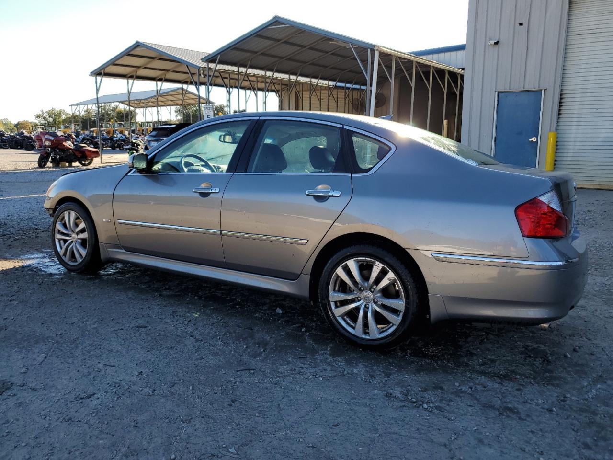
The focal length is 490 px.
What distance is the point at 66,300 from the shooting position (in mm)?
4148

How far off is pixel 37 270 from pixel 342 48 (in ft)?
49.0

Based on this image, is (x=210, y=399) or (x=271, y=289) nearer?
(x=210, y=399)

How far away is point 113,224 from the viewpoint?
444 centimetres

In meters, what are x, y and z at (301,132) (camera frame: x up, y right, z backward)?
(0.72, -0.03, -3.66)

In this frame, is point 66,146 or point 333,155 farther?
point 66,146

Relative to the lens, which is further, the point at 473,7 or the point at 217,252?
the point at 473,7

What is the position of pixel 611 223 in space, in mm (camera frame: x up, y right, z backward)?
(105, 4623, -7500)

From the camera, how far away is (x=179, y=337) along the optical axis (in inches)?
135

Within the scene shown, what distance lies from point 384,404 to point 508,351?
113 centimetres

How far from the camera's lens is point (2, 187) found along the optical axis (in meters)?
12.4

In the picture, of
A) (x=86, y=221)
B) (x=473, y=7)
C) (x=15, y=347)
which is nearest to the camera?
(x=15, y=347)

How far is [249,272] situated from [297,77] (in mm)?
19599

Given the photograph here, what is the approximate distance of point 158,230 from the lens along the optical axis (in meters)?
4.12

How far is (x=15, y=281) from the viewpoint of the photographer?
463 centimetres

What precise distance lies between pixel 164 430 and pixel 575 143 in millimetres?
11942

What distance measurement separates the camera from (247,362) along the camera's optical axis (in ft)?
10.1

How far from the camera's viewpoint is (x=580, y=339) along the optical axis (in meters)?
3.42

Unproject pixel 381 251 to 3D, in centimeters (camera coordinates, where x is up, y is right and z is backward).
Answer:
(-13, 47, -310)

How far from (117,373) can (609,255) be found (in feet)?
17.5

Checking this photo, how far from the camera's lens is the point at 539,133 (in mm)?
11930

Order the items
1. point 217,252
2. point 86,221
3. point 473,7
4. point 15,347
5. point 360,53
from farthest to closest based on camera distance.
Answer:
point 360,53, point 473,7, point 86,221, point 217,252, point 15,347

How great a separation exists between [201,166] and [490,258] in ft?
7.98
